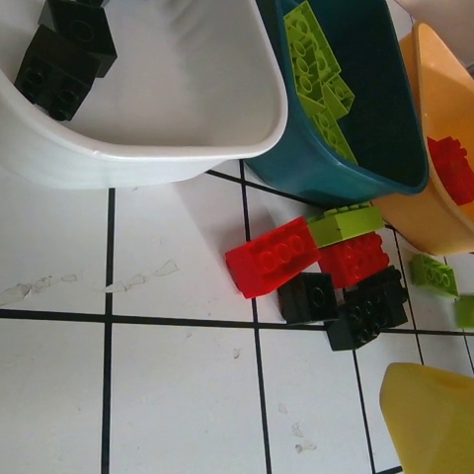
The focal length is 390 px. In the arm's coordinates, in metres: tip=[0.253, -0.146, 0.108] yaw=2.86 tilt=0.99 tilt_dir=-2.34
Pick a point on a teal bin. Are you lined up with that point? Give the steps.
Teal bin: pixel (381, 128)
Spot straight below the gripper: (53, 385)
Error right in the image ≈ 0.246 m
Error up in the image ≈ 0.210 m
Image right, in the arm's axes = (cos(yaw), sin(yaw)) = (cos(2.86), sin(2.86)) = (-0.961, 0.278)
Image up, in the arm's axes = (-sin(yaw), cos(yaw)) = (-0.278, -0.961)
Move = error right × image right + error up × image up = 0.246 × (-0.961, 0.278) + 0.210 × (-0.278, -0.961) = (-0.295, -0.133) m
Goal = tip + move = (0.253, -0.146) + (-0.295, -0.133) = (-0.042, -0.279) m
Length of the move = √((-0.295)² + (-0.133)²) = 0.324 m
Lined up (within 0.02 m)? 0.324 ≥ 0.02, so no
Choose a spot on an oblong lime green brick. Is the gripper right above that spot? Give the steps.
Oblong lime green brick: pixel (432, 276)
Spot straight below the gripper: (53, 385)
Error right in the image ≈ 0.349 m
Error up in the image ≈ 0.100 m
Image right, in the arm's axes = (cos(yaw), sin(yaw)) = (cos(2.86), sin(2.86)) = (-0.961, 0.278)
Image up, in the arm's axes = (-sin(yaw), cos(yaw)) = (-0.278, -0.961)
Move = error right × image right + error up × image up = 0.349 × (-0.961, 0.278) + 0.100 × (-0.278, -0.961) = (-0.363, 0.001) m
Goal = tip + move = (0.253, -0.146) + (-0.363, 0.001) = (-0.110, -0.145) m
Length of the move = √((-0.363)² + 0.001²) = 0.363 m
Lined up (within 0.02 m)? 0.363 ≥ 0.02, so no
